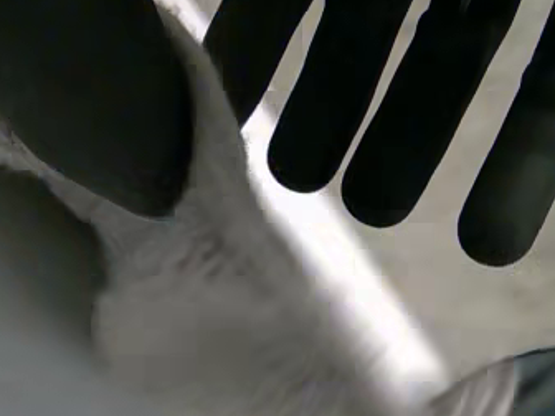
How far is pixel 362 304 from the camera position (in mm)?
597

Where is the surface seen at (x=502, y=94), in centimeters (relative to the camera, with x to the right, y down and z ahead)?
(21.6, -10.8, 62.3)

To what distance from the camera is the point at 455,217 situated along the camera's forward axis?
65.4cm

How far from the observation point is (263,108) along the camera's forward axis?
708mm

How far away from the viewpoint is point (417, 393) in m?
0.571

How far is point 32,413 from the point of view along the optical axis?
252 millimetres

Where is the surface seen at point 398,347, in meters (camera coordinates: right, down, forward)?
(0.114, 0.131, 0.602)

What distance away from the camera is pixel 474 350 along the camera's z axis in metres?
0.660

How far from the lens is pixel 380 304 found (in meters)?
0.634

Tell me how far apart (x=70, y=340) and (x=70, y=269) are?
0.133ft

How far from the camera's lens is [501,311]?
645mm

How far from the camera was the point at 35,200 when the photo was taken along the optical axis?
1.072ft

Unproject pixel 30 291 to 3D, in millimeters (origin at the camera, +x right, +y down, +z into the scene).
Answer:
(-109, 37, 289)

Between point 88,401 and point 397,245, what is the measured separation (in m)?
0.456
